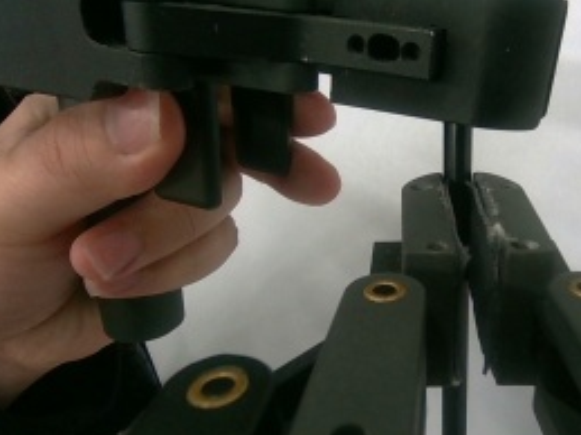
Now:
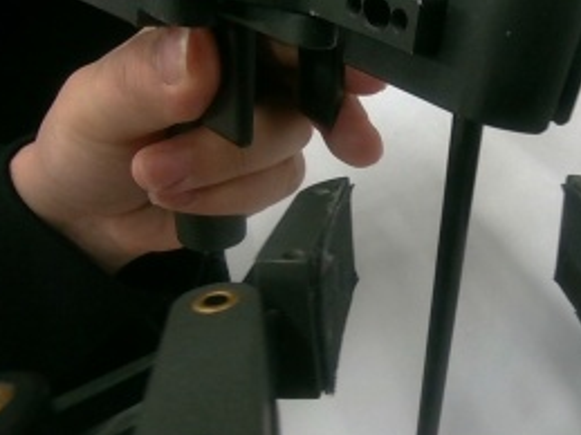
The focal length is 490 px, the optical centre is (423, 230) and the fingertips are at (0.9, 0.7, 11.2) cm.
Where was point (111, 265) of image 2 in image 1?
[5, 395]
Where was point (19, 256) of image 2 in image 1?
out of view
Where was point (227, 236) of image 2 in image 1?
[164, 320]
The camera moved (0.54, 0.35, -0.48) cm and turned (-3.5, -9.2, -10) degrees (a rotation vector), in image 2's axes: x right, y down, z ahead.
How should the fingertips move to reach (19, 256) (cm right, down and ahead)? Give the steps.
In image 1: out of view, so can't triangulate
Estimated depth ≈ 18.8 cm
Right of the camera ≈ -15.7 cm
Down from the camera ≈ 1.0 cm
Offset = (right, down, depth) - fingertips = (-15.7, 1.0, 18.8) - (0.9, 0.7, 11.2) = (-16.6, 0.3, 7.6) cm
Would closing now pinch that exact spot? no
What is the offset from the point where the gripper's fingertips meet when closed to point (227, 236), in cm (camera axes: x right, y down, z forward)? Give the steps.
In image 1: (164, 320)
Lens distortion: too large to triangulate
Estimated depth ≈ 17.8 cm
Right of the camera = (x - centre x) × depth / focal length = (227 - 423) × 17.8 / 490 = -7.1 cm
Down from the camera = (y - centre y) × depth / focal length = (236 - 230) × 17.8 / 490 = 0.2 cm
Offset = (right, down, depth) - fingertips = (-7.1, 0.2, 17.8) - (0.9, 0.7, 11.2) = (-8.0, -0.5, 6.6) cm
Would closing now pinch that exact spot? no
